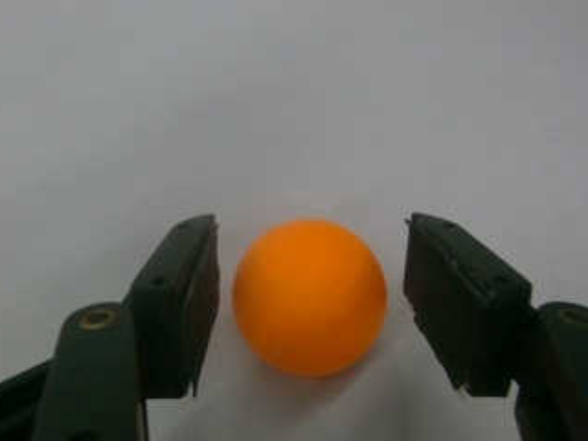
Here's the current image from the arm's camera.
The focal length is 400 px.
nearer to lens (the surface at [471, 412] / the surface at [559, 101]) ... the surface at [471, 412]
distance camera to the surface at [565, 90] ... 6.8 inches
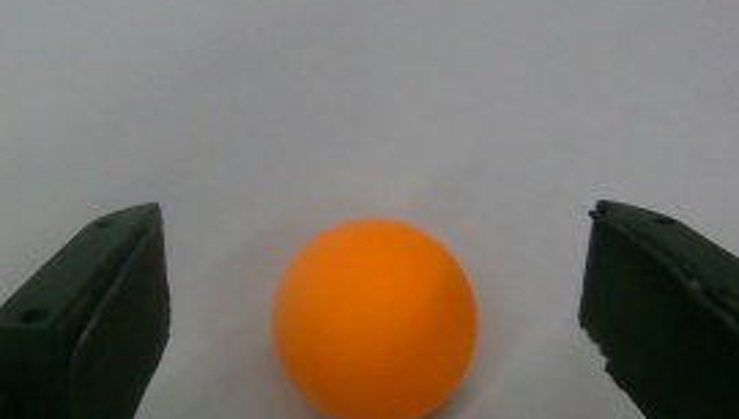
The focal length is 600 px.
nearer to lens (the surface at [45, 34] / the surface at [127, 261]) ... the surface at [127, 261]
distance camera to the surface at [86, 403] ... 2.6 inches
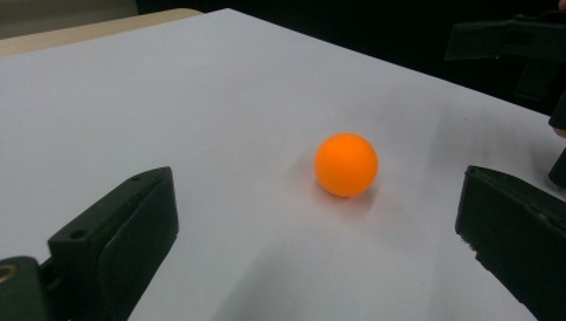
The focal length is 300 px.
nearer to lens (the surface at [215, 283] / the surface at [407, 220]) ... the surface at [215, 283]
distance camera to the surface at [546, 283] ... 2.3 inches
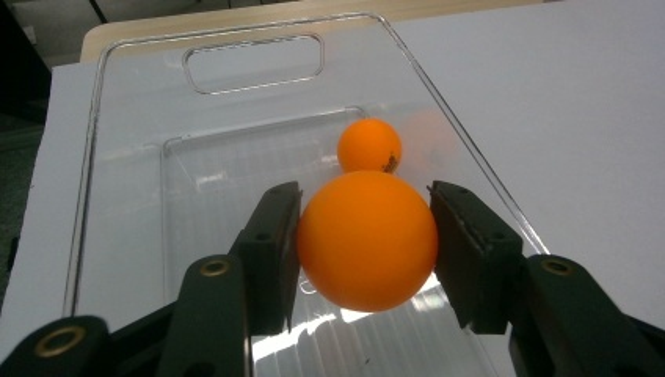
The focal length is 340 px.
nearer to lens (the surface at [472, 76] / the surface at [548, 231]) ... the surface at [548, 231]
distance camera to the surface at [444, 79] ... 11.7 inches
